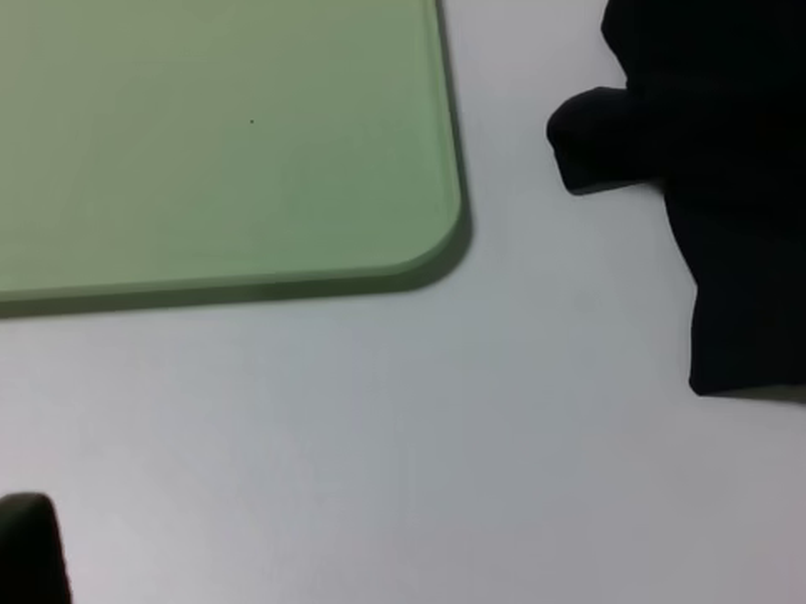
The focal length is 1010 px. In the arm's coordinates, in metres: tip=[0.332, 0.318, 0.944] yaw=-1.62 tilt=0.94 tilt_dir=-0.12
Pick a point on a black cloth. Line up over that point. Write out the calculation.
Black cloth: pixel (790, 37)
Going straight down, the gripper lands: below the image
Error right in the image ≈ 0.157 m
Error up in the image ≈ 0.268 m
Image right, in the arm's axes = (cos(yaw), sin(yaw)) = (cos(-1.62), sin(-1.62)) = (-0.049, -0.999)
Image up, in the arm's axes = (-sin(yaw), cos(yaw)) = (0.999, -0.049)
Move = error right × image right + error up × image up = 0.157 × (-0.049, -0.999) + 0.268 × (0.999, -0.049) = (0.260, -0.170) m
New position = tip + move = (0.332, 0.318) + (0.260, -0.170) = (0.592, 0.148) m
Distance to move = √(0.260² + (-0.170)²) = 0.311 m
Lined up before the move (within 0.02 m)? 0.311 ≥ 0.02, so no
